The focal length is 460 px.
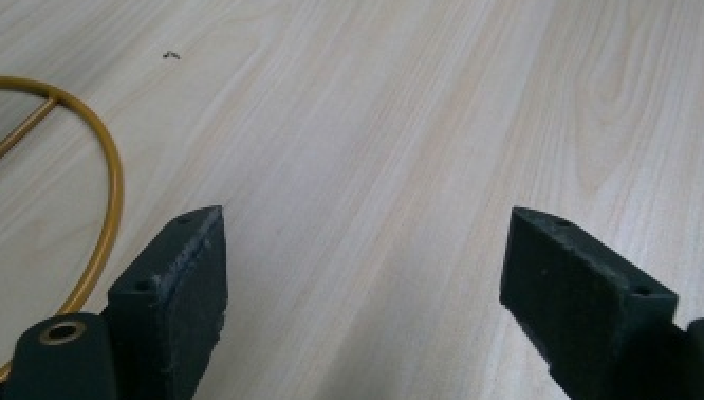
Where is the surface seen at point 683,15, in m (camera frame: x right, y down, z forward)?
(0.167, -0.092, 0.241)

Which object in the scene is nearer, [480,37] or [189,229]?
[189,229]

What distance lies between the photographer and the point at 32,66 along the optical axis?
213 mm

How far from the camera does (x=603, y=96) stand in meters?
0.21

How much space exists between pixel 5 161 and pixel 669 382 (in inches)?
9.04

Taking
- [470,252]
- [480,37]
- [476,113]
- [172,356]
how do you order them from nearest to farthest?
1. [172,356]
2. [470,252]
3. [476,113]
4. [480,37]

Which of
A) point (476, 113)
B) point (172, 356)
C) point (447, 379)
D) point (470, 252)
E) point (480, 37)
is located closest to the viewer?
point (172, 356)

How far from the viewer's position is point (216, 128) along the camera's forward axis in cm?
19.7

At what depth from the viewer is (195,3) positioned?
239 mm

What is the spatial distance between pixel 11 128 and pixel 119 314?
18.0cm

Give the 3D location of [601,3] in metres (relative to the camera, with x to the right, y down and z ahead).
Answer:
(0.128, -0.101, 0.245)

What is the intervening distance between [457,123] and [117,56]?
0.17 metres

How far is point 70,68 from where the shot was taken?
0.21 meters

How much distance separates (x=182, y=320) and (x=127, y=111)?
0.522 feet

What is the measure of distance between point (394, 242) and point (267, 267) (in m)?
0.05

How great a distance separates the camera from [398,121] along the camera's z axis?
201 millimetres

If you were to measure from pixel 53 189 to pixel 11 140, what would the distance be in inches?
1.41

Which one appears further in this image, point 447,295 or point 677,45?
point 677,45

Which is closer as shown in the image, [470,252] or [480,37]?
[470,252]

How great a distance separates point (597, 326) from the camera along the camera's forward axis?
0.07 meters

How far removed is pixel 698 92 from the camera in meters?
0.21

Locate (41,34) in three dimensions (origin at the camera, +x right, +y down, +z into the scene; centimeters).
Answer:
(-15.8, -8.4, 22.5)

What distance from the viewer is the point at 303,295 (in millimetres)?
161
